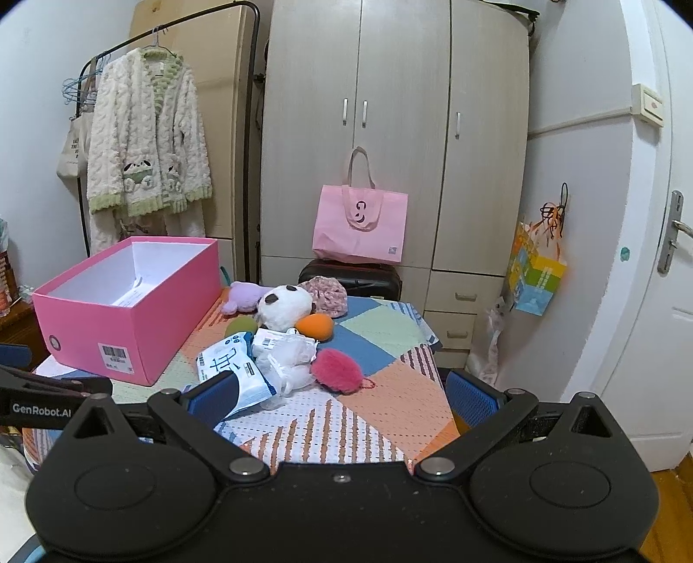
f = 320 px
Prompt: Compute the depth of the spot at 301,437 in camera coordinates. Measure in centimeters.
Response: Close to 29.7 cm.

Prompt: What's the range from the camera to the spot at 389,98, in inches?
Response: 39.3 in or so.

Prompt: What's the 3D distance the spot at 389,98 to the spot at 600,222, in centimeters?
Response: Close to 82.0 cm.

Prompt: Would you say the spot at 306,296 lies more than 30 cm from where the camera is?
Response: yes

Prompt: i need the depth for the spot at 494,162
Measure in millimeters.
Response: Maybe 1059 mm.

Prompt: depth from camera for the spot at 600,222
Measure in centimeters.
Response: Depth: 60.9 cm.

